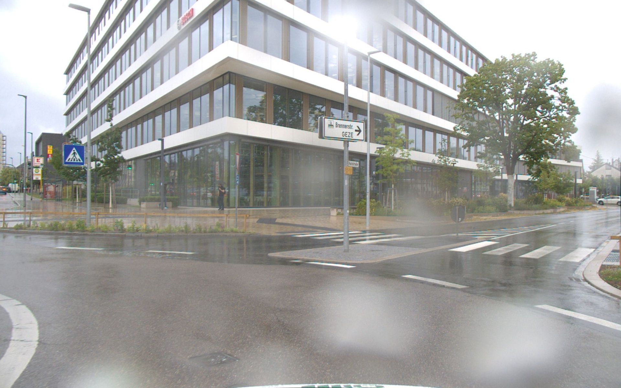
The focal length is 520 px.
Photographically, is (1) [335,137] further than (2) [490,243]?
No

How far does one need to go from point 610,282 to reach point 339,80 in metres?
36.5

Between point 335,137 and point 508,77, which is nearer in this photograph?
point 335,137

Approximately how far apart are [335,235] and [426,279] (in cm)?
1005

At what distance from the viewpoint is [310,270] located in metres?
10.8

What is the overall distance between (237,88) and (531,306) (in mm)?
32890

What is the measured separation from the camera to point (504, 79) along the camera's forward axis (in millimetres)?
46494

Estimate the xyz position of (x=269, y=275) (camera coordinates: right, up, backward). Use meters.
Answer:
(-0.86, -1.52, -9.84)

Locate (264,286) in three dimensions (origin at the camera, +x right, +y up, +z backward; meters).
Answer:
(-0.84, -1.50, -8.58)

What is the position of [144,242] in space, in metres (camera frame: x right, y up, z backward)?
(-5.96, -1.69, -18.15)

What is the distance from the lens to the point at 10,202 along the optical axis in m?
18.9

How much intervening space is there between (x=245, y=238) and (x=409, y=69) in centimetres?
877

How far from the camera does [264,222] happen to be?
25.1m

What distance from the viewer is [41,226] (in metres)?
20.2

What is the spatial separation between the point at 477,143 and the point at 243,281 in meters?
46.1

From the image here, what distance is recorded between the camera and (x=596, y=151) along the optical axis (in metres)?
11.0

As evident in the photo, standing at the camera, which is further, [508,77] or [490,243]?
[508,77]

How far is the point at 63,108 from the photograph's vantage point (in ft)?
63.9

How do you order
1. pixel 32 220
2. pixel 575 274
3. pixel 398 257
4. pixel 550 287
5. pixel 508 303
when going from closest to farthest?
pixel 508 303 → pixel 550 287 → pixel 575 274 → pixel 398 257 → pixel 32 220

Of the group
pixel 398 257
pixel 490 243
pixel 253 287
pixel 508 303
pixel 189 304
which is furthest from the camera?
pixel 490 243

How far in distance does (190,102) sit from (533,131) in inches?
1278

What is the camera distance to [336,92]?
44.5 m

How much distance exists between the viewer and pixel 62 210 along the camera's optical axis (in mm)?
19702
